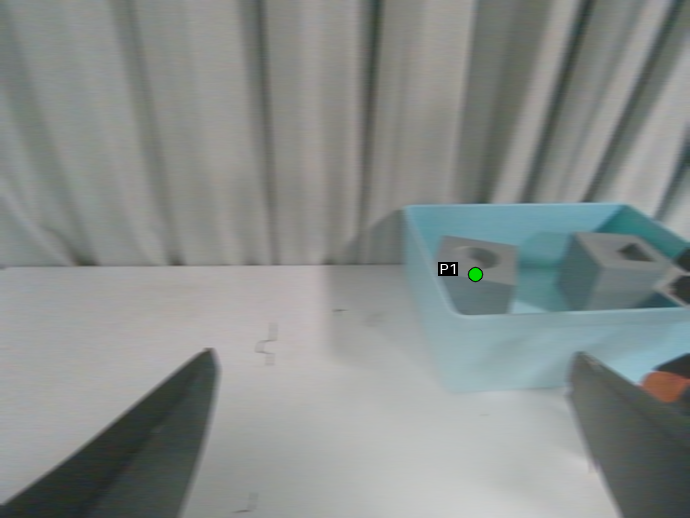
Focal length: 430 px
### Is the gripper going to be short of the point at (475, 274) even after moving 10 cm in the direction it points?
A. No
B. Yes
B

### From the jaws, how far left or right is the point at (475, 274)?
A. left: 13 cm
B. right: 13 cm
B

